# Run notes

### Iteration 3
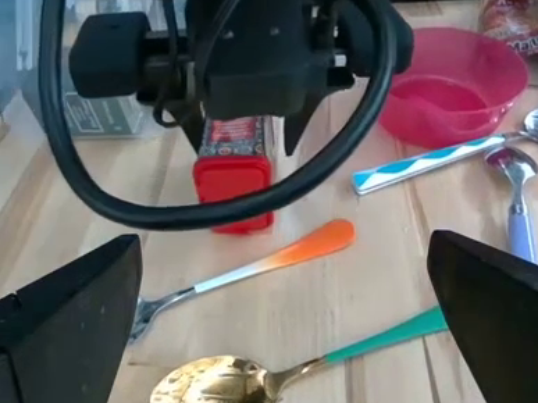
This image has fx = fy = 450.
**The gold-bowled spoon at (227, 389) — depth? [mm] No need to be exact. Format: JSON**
{"answer_mm": 227}


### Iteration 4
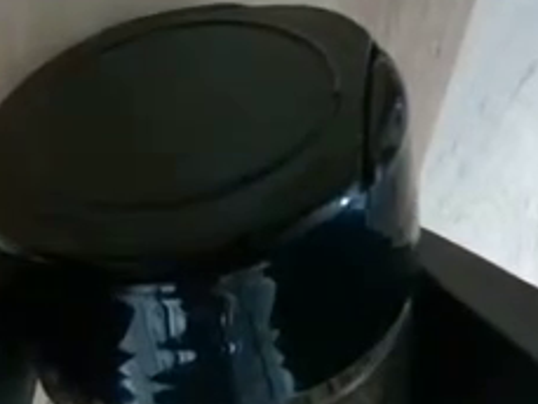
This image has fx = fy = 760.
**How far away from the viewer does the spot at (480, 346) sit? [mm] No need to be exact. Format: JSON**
{"answer_mm": 77}

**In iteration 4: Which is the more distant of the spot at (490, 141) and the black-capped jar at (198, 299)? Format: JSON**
{"answer": "spot at (490, 141)"}

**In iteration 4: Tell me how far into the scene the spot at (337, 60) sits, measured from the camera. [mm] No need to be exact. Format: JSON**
{"answer_mm": 78}


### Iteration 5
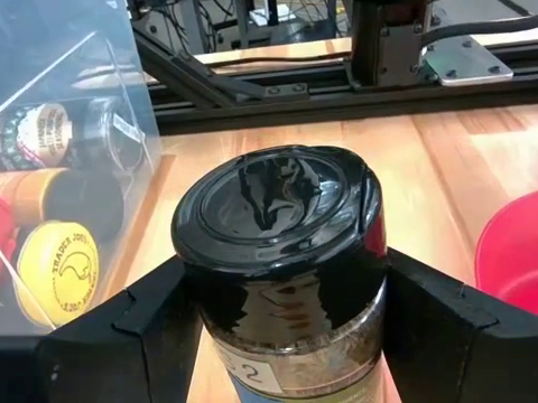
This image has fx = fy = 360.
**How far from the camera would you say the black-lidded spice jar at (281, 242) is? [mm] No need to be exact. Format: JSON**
{"answer_mm": 67}

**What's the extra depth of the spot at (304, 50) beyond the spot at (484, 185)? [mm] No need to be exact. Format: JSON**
{"answer_mm": 182}

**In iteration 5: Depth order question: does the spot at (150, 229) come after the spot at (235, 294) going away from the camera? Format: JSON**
{"answer": true}

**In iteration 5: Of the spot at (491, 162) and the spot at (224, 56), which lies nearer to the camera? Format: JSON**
{"answer": "spot at (491, 162)"}

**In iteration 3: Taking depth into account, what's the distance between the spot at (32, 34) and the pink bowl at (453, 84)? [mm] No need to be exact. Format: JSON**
{"answer_mm": 342}

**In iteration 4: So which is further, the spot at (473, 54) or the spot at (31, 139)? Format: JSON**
{"answer": "spot at (473, 54)"}

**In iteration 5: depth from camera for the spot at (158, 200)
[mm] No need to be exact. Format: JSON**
{"answer_mm": 254}

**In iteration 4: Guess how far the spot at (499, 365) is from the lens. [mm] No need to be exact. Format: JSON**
{"answer_mm": 74}

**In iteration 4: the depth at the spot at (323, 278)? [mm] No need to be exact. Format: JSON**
{"answer_mm": 68}

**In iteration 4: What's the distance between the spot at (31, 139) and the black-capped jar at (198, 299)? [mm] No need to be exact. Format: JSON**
{"answer_mm": 26}

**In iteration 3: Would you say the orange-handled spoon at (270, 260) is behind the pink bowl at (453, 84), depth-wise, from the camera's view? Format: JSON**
{"answer": false}

